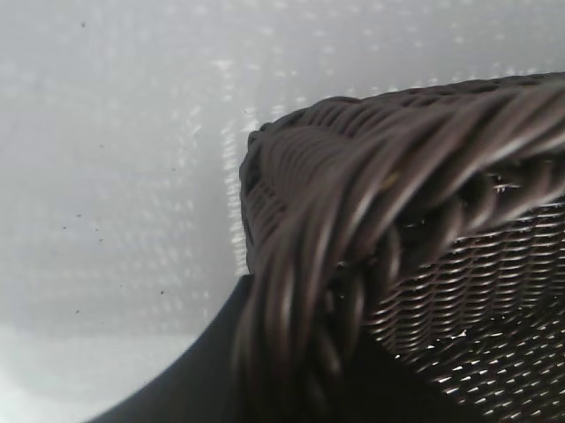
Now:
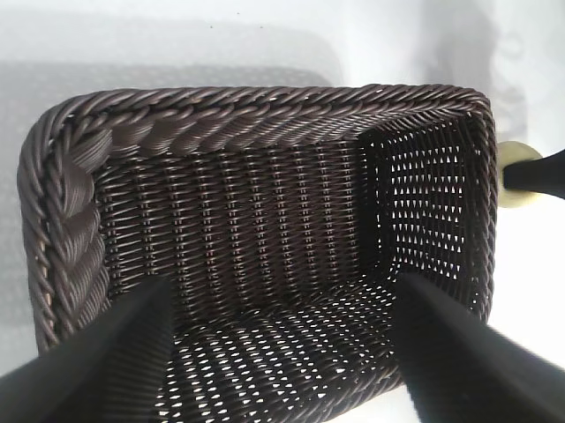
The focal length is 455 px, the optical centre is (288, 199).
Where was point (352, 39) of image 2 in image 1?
out of view
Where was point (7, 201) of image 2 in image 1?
[142, 194]
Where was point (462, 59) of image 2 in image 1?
out of view
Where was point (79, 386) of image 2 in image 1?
on the gripper
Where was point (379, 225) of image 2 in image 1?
out of view
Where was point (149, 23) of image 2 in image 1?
out of view
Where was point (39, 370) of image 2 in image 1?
on the gripper
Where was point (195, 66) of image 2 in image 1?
out of view
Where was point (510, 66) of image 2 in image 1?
out of view
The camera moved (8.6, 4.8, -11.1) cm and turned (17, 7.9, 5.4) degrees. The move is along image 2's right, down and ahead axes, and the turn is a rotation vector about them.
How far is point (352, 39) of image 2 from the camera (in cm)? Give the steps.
In image 1: out of view, so can't triangulate
Estimated depth ≈ 35.8 cm
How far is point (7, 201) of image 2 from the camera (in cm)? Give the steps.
In image 1: (142, 194)
Lens distortion: small
Without the rotation = (142, 194) rotated by (-17, -7.9, -5.4) degrees = (67, 355)
Parallax in y = 355 - 201 = 154 px
Pixels from centre = 355 - 199 = 156 px
Depth = (focal length * move down - pixels from centre * move ahead) / parallax = (455 * 4.8 - 156 * (-11.1)) / 154 = (2184 - (-1731.6)) / 154 = 3915.6 / 154 = 25.4 cm
